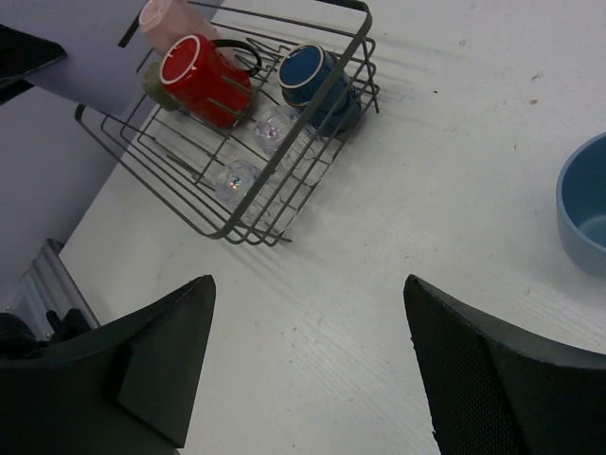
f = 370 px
If this photo were printed and then turned round through a half circle, which side would the red mug be on, left or right? Answer: Right.
Suppose the red mug stays put and the blue cup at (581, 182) is blown toward it. Would the blue cup drift to the right in the photo? Answer: No.
If a lamp at the camera lit two equally pale objects, which would get more light, the red mug or the blue cup? Answer: The blue cup.
To back away from the blue cup, should the gripper move toward the left or right side of the image? Answer: Left.
Adding atmospheric haze in post, where far objects fade toward gray, which of the red mug or the blue cup would keep more of its original color? Answer: The blue cup.
